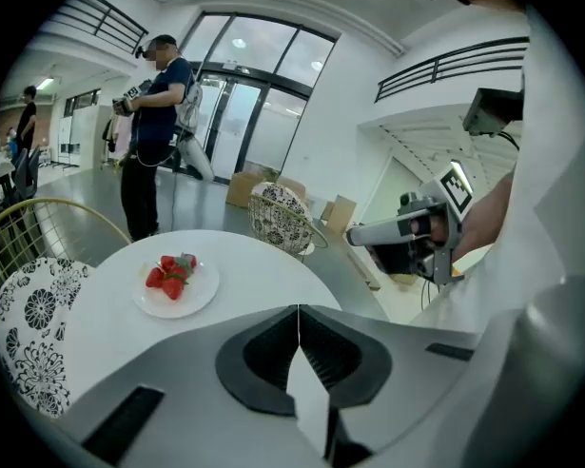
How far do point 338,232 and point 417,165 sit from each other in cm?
309.1

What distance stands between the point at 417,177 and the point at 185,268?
520.7 cm

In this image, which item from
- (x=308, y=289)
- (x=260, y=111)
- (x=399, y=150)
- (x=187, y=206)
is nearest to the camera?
(x=308, y=289)

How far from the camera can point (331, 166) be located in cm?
305.2

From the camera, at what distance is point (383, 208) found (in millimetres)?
3701

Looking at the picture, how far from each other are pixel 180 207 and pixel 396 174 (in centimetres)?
483.0

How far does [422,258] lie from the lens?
16.1cm

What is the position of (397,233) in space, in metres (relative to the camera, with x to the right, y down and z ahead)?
(0.126, -0.001, 0.150)

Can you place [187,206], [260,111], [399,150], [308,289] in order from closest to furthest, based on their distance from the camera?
1. [308,289]
2. [187,206]
3. [260,111]
4. [399,150]

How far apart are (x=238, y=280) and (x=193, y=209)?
2175 millimetres

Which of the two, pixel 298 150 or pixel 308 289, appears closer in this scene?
pixel 308 289

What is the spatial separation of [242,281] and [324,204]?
10.793 ft

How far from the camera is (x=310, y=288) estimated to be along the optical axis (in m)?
0.318

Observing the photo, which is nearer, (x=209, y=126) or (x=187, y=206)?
(x=187, y=206)

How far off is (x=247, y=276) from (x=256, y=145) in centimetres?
338.5

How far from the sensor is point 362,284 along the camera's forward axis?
1.707m

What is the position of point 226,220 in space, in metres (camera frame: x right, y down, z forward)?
(-0.963, -0.204, 2.007)

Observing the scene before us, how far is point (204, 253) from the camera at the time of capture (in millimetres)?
292

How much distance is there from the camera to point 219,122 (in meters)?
2.520

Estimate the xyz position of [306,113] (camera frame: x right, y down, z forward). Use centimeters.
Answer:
(28.6, -253.7, 250.7)

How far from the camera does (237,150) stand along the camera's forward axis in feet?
9.429

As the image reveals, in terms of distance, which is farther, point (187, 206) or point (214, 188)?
point (214, 188)

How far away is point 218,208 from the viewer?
219.0 cm
